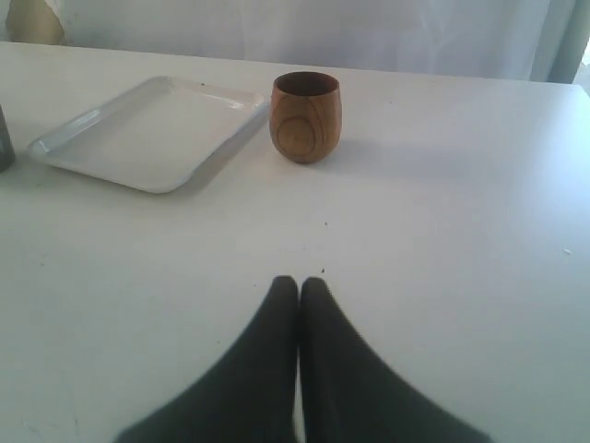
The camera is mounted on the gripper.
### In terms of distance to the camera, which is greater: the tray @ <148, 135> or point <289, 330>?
The tray @ <148, 135>

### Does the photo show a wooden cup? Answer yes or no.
Yes

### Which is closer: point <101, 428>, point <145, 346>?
Point <101, 428>

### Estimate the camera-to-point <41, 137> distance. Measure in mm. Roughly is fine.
~497 mm

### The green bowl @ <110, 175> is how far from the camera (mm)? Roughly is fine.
I'd need a view that shows the green bowl, and this one doesn't.

